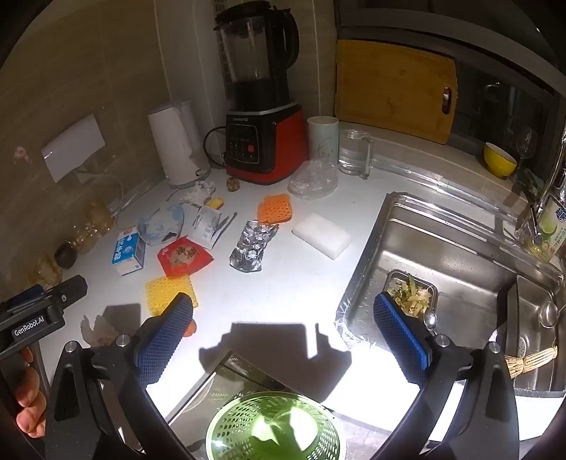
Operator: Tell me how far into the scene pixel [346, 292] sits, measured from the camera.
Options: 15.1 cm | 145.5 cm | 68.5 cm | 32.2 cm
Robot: 32.2 cm
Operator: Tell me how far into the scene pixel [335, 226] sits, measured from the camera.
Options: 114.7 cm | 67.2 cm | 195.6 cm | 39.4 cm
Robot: 39.4 cm
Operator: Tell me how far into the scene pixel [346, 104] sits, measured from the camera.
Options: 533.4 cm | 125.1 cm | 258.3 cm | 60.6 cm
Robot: 60.6 cm
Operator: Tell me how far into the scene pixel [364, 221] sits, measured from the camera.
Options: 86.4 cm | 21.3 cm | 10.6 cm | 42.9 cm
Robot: 42.9 cm
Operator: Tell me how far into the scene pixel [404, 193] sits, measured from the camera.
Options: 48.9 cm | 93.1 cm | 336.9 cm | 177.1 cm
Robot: 48.9 cm
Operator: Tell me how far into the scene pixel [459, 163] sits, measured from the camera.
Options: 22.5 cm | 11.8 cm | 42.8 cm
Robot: 42.8 cm
